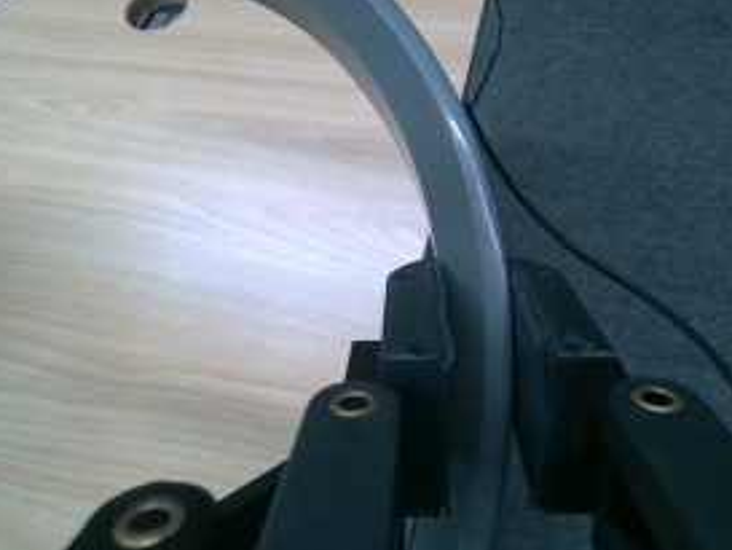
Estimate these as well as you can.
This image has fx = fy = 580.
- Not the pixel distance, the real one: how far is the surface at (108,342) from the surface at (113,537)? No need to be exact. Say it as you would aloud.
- Twelve inches.
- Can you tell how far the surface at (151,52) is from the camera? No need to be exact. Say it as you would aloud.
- Eighteen inches.
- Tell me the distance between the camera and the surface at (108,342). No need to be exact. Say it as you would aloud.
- Fourteen inches.
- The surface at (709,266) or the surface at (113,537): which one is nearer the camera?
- The surface at (113,537).
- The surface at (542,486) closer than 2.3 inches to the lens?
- No.
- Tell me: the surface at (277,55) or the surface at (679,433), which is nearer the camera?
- The surface at (679,433).
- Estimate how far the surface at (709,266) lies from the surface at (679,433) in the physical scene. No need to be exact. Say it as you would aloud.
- Forty-two inches.
